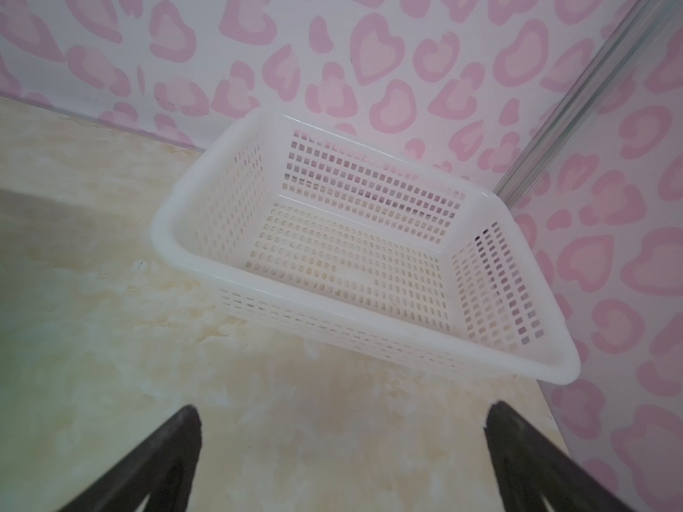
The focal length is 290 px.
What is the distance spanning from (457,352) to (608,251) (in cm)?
30.4

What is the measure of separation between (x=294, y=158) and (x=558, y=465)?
0.38 meters

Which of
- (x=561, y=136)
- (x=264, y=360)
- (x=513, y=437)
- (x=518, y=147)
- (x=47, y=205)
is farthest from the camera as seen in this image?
(x=518, y=147)

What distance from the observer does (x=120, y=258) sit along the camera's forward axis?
283 millimetres

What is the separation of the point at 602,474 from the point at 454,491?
21.7 centimetres

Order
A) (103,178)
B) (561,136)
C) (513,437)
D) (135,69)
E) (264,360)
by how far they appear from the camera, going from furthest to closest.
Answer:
(561,136)
(135,69)
(103,178)
(264,360)
(513,437)

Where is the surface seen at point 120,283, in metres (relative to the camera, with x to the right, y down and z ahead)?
(-0.206, 0.024, 0.267)

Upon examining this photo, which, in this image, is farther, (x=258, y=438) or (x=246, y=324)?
(x=246, y=324)

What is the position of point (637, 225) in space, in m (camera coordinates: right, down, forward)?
(0.348, -0.033, 0.336)

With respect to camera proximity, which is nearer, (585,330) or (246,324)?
(246,324)

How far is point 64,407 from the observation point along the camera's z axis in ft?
0.66

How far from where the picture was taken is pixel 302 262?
0.34 m

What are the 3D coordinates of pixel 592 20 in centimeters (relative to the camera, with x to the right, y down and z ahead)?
(31.8, -28.0, 36.1)

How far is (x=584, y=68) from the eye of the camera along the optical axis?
0.40 m

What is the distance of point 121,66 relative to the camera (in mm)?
390

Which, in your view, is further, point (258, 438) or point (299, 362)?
point (299, 362)

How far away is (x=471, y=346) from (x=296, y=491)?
0.16 meters

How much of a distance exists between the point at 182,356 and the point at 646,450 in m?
0.46

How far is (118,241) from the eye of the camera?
29.5cm

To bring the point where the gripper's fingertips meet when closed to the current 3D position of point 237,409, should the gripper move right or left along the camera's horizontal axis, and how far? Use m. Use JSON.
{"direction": "left", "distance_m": 0.083}

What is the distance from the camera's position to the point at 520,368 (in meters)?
0.21

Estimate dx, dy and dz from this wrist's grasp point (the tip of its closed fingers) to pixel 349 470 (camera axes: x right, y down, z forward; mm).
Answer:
(7, 110, 135)

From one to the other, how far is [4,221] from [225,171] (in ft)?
0.70

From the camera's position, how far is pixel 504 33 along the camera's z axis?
370 mm

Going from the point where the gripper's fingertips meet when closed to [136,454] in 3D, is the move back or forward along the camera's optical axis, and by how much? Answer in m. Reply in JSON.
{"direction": "back", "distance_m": 0.022}

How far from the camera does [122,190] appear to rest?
339mm

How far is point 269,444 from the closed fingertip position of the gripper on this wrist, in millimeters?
166
